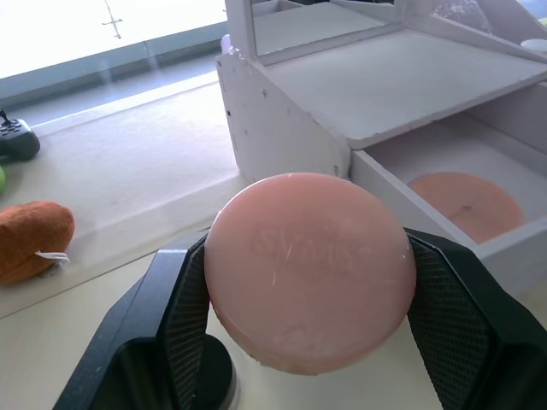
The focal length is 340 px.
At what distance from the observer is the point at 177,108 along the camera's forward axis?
0.503m

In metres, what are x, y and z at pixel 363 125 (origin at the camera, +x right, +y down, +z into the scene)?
(0.048, -0.041, 0.176)

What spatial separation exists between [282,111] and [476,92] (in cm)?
11.3

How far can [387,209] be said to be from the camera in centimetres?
9.6

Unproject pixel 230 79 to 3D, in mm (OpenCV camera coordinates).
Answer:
(-33, -100, 269)

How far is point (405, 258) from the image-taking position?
0.087 metres

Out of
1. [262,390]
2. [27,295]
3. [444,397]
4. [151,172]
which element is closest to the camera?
[444,397]

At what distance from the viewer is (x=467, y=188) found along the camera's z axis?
17.2 cm

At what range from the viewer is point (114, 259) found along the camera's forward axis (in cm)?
29.2

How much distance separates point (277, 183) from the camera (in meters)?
0.100

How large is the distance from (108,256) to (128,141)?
0.674ft

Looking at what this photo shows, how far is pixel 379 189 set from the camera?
6.20 inches

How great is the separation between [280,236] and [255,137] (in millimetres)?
194

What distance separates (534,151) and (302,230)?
0.207 metres

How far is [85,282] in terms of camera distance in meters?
0.277

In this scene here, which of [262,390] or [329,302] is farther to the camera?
[262,390]

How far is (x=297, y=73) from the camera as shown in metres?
0.240

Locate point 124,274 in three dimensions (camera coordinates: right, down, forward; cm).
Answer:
(-12.1, 5.8, 27.8)

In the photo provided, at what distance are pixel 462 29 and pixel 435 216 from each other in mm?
191

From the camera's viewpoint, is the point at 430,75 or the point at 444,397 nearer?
the point at 444,397

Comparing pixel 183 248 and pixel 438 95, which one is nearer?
pixel 183 248

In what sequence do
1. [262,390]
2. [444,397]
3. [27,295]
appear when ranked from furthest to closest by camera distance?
[27,295]
[262,390]
[444,397]

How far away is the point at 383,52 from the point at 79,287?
0.303 meters
